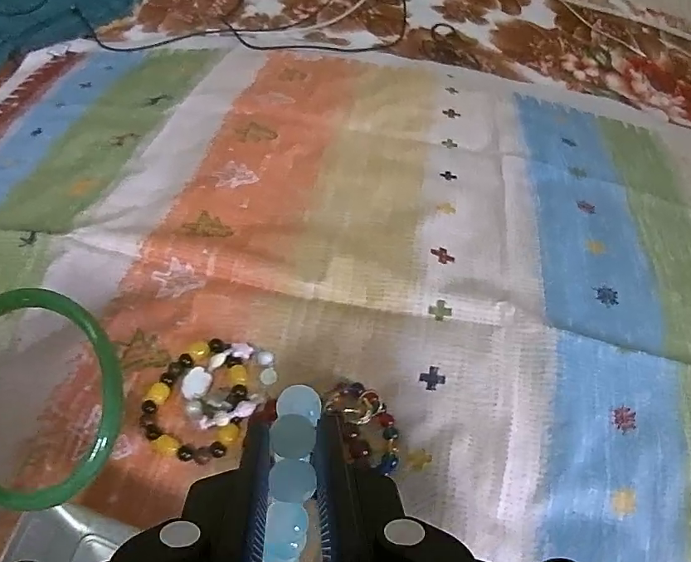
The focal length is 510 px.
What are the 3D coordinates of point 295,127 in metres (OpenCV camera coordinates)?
(-0.049, -0.158, 0.506)

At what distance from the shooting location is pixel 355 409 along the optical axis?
301 mm

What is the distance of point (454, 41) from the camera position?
2.266 ft

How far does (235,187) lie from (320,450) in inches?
14.36

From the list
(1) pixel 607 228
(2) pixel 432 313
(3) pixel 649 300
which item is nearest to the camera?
(2) pixel 432 313

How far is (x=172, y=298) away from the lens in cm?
35.1

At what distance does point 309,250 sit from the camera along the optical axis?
39.0 centimetres

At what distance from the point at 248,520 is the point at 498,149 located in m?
0.495

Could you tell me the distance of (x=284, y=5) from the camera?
738 millimetres

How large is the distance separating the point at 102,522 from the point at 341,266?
245 mm

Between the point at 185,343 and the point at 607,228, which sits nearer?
the point at 185,343

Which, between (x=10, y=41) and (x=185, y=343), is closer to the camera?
(x=185, y=343)

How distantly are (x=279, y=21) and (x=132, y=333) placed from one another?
1.897 feet

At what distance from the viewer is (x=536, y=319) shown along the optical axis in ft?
1.154

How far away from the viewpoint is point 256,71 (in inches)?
23.12

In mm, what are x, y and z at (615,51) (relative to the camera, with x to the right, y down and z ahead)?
(449, -380, 696)

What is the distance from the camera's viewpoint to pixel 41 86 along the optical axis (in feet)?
1.915

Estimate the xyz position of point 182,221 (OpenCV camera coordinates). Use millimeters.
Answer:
(-134, -51, 407)

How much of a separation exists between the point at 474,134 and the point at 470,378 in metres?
0.304

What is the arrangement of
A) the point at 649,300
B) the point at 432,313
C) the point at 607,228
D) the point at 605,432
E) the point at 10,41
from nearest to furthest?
the point at 605,432
the point at 432,313
the point at 649,300
the point at 607,228
the point at 10,41

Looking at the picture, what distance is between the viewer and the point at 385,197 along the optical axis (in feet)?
1.440

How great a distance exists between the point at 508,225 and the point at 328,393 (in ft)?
0.735

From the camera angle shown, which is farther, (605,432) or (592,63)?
(592,63)
